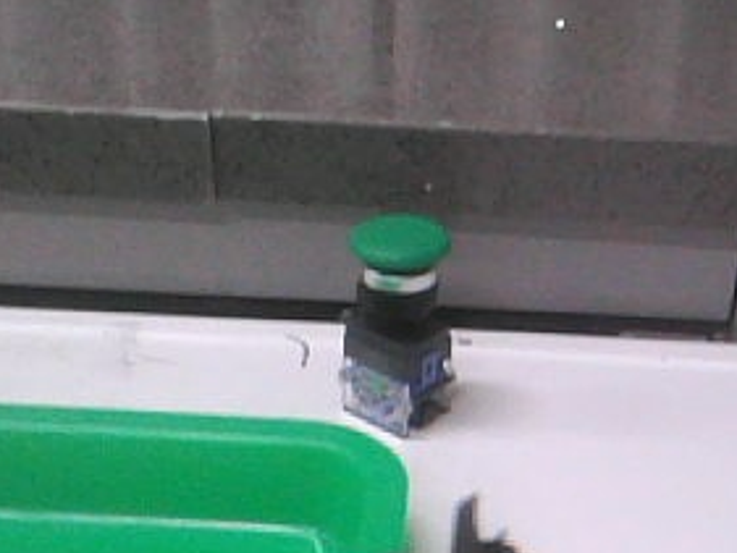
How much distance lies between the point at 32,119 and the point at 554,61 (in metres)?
0.240

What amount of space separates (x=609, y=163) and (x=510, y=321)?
0.094m

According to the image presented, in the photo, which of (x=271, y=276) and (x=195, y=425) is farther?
(x=271, y=276)

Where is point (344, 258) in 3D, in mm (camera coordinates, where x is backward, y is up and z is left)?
(-568, 8, 10)

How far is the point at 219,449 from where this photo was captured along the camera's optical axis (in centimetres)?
43.4

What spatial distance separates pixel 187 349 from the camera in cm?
55.3

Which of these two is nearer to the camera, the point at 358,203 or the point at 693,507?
the point at 693,507

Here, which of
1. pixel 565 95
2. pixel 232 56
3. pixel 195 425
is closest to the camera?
pixel 195 425

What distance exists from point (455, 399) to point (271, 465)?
0.357 feet

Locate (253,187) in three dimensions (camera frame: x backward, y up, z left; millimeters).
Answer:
(-541, 37, 48)

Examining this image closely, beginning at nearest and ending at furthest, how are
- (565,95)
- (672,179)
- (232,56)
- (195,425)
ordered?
(195,425) → (672,179) → (565,95) → (232,56)

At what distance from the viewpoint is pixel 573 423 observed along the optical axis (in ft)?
1.651

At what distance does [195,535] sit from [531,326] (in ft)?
0.678

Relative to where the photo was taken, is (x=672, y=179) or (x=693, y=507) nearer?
(x=693, y=507)

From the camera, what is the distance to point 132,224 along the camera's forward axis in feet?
1.852

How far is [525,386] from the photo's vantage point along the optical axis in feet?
1.730

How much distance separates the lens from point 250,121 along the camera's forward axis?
528 mm

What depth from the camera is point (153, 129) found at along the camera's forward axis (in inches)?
20.93

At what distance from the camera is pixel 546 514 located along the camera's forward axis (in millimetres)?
451

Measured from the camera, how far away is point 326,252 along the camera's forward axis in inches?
22.28

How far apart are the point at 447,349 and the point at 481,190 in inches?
3.00

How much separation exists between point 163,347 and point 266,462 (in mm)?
136

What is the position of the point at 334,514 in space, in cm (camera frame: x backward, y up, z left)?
(-42.9, -7.9, 1.1)
